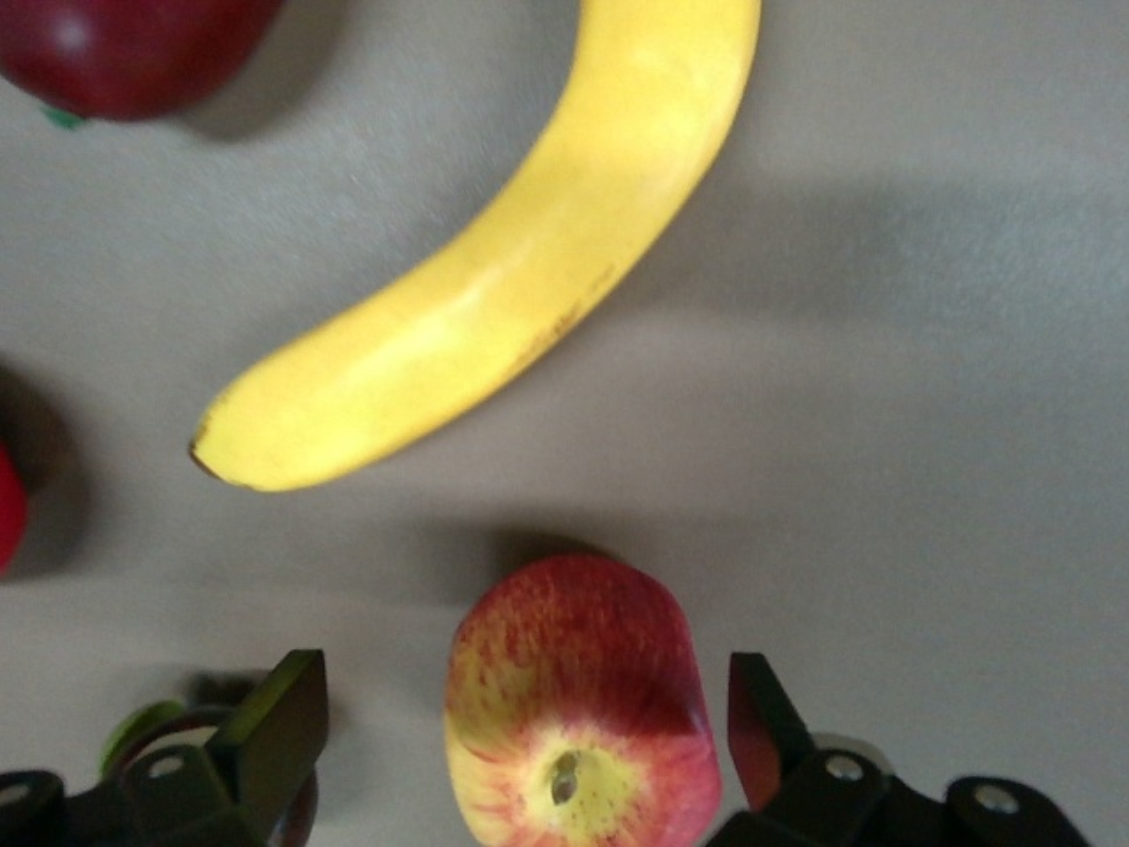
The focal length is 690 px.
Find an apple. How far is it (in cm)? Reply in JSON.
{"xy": [574, 710], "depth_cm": 14.5}
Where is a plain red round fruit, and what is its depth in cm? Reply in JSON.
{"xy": [119, 60], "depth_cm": 13.2}
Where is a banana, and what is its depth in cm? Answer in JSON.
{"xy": [420, 352], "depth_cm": 14.9}
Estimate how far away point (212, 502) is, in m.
0.203
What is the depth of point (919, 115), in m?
0.166
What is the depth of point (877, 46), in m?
0.163
